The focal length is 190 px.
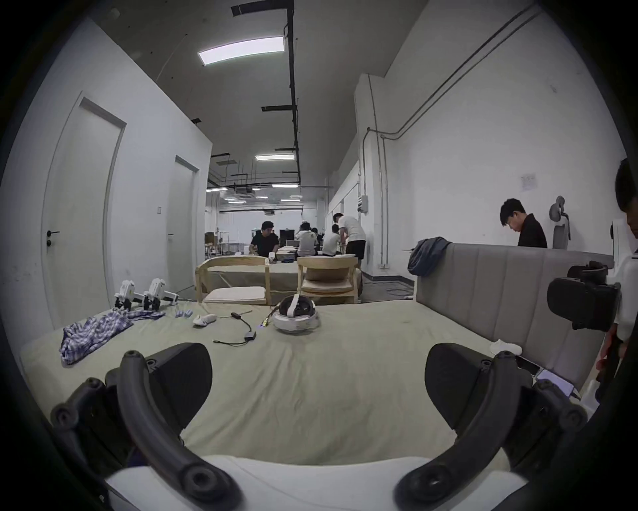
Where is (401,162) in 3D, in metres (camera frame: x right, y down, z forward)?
(1.762, -2.024, 3.517)

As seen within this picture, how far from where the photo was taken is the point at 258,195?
7.304 meters

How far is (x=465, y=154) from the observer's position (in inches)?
68.80

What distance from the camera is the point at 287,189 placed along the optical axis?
289.78 inches

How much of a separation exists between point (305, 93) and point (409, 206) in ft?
14.626

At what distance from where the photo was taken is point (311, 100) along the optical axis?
4.548 metres

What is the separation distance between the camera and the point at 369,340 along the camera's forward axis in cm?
66.5

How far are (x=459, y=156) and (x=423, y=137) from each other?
104.2 cm

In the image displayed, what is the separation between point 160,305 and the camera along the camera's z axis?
0.880 m

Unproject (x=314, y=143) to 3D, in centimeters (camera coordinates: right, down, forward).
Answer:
(-18.1, -447.7, 666.1)

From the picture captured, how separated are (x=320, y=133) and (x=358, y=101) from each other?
2277mm

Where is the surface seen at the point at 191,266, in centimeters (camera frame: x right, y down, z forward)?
(-249.1, 20.5, 315.0)

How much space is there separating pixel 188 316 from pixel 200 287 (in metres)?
0.415

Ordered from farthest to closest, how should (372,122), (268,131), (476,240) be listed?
(268,131) > (372,122) > (476,240)

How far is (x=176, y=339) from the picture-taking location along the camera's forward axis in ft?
1.846

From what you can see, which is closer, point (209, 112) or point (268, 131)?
point (209, 112)

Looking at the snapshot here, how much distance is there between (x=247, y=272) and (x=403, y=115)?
4.241m

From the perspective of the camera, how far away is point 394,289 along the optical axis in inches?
126.70

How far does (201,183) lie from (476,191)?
15.324ft

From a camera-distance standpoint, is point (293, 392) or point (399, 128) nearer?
point (293, 392)

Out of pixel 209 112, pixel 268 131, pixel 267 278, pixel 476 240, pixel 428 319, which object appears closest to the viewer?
pixel 428 319

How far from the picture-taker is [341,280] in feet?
6.111

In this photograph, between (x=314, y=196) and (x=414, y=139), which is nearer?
(x=414, y=139)
